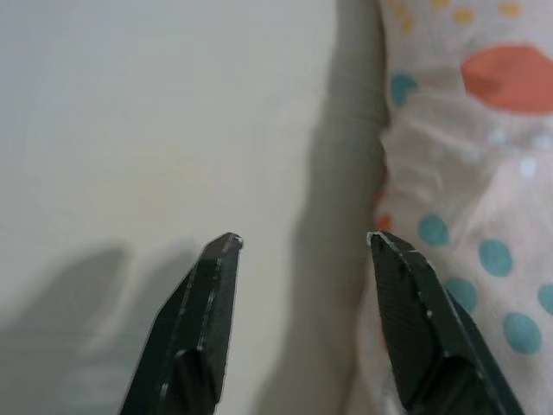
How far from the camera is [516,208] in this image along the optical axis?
171 millimetres

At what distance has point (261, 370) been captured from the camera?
0.647 feet

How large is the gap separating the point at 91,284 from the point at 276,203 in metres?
0.124

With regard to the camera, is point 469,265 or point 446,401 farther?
point 469,265

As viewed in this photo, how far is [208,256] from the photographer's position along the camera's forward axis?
9.1 cm

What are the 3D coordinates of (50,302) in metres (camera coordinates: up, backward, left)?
(-0.047, -0.173, 0.113)

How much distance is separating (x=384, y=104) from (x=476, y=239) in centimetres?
17.3

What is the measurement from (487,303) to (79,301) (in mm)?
195

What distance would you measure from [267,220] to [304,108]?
102mm

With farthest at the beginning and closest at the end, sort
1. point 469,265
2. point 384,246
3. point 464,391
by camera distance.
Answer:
point 469,265
point 384,246
point 464,391

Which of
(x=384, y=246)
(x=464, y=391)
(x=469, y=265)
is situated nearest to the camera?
(x=464, y=391)

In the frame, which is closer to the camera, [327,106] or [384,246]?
[384,246]

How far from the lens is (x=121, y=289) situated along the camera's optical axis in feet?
0.618

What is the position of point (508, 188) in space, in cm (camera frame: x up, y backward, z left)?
(0.9, -17.3, -11.4)

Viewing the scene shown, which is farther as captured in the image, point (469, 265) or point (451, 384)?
point (469, 265)

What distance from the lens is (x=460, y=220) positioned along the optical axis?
0.171 m

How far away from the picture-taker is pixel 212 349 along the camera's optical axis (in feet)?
0.244

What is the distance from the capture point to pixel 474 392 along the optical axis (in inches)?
2.56

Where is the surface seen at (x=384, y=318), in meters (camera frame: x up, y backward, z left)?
(-0.031, -0.096, -0.029)

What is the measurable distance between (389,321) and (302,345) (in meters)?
0.130

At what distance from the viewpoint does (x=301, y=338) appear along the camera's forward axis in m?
0.213

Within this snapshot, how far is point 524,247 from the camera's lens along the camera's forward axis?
164mm

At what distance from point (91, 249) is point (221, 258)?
0.438 ft
